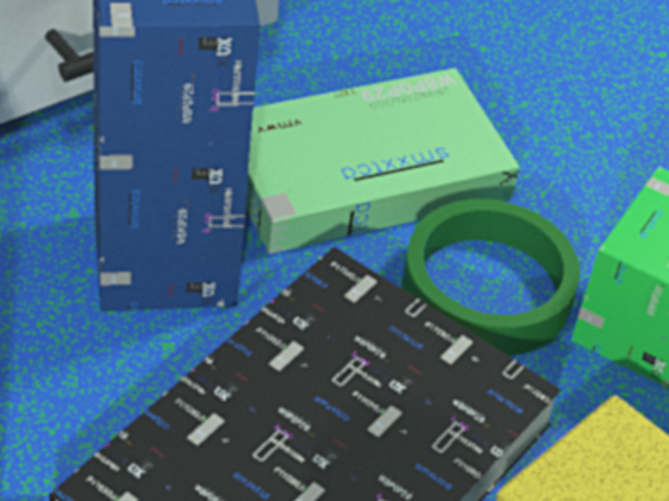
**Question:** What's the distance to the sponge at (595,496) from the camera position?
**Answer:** About 83.7 cm.

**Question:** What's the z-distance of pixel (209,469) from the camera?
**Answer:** About 83.4 cm.

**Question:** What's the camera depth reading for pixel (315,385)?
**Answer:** About 87.5 cm.

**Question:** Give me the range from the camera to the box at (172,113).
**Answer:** About 83.8 cm.

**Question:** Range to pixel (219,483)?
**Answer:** About 83.0 cm.

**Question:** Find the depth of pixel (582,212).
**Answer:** About 101.8 cm.

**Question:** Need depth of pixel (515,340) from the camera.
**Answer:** About 92.9 cm.

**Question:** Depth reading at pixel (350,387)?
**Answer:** About 87.6 cm.

